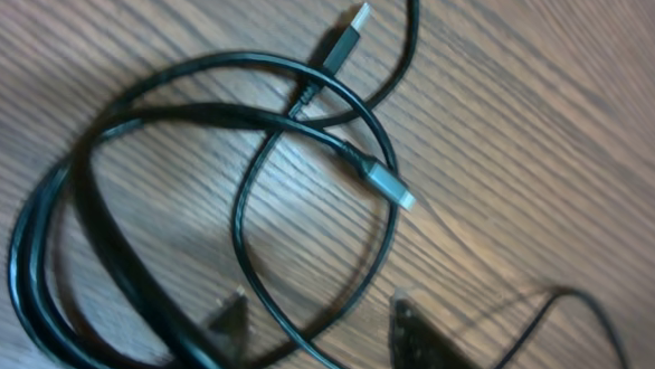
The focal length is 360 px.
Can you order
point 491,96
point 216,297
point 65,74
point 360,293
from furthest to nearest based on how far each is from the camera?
point 491,96 → point 360,293 → point 216,297 → point 65,74

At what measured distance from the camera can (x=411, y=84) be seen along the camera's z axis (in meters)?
0.18

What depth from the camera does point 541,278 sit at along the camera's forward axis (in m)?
0.22

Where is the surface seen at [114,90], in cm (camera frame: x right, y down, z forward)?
(-8.0, -3.5, 13.5)

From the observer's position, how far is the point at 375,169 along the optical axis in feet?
0.49

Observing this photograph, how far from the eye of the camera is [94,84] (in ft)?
0.43

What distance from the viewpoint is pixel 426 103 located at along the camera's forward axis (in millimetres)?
182

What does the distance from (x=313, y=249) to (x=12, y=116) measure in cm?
12.4

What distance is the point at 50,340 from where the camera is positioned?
0.427ft

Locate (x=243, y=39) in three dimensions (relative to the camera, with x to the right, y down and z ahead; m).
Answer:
(-0.035, -0.060, 0.149)

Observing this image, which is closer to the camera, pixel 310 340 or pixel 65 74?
pixel 65 74

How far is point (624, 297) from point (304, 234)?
0.779ft

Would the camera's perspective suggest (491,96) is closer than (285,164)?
No

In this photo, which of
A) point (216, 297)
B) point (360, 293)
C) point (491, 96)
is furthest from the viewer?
point (491, 96)

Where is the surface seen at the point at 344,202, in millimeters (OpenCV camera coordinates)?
(8, 9, 171)

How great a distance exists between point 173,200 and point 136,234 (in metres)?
0.02

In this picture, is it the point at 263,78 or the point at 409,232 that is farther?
the point at 409,232

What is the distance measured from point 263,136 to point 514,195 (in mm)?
146

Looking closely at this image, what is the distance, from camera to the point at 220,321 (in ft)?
0.25

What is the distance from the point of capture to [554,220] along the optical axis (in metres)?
0.22

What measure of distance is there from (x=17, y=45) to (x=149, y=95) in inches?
1.72

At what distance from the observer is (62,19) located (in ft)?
0.42

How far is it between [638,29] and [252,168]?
26.1 cm
